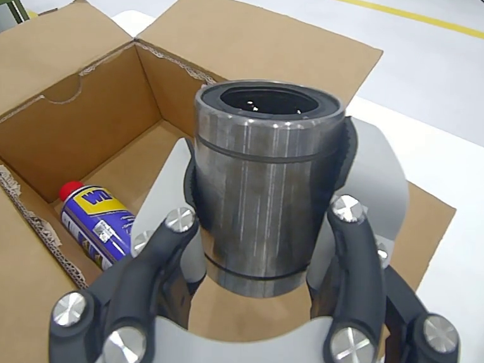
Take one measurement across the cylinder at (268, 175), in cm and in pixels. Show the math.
Actual size ≈ 7.7 cm
Edge pixels: (267, 297), (270, 82)
Size in the image = sqrt((270 - 267)^2 + (297 - 82)^2) = 215 px
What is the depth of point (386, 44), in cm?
180.8
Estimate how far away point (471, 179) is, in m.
0.424
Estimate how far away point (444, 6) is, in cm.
210.7
